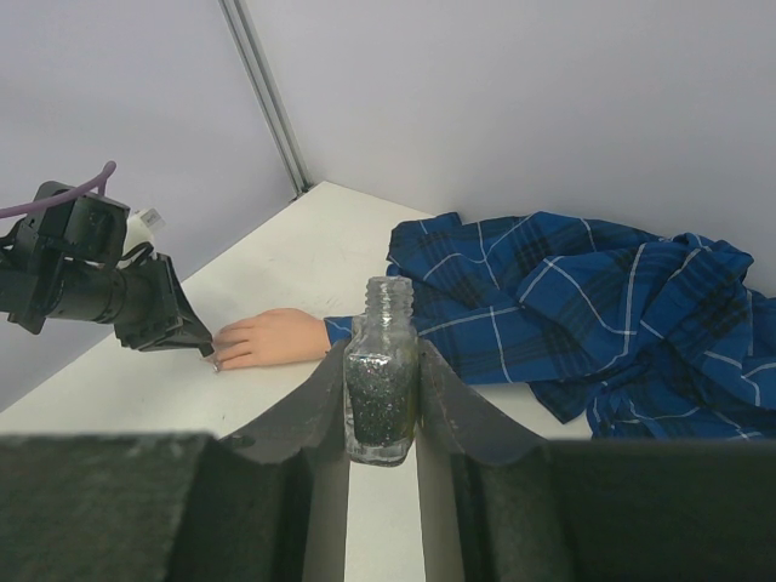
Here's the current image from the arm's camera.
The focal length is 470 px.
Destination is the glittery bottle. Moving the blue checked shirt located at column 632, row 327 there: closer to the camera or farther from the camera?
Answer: closer
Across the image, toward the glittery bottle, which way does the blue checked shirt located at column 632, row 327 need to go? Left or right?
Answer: left
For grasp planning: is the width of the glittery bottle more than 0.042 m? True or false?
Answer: false
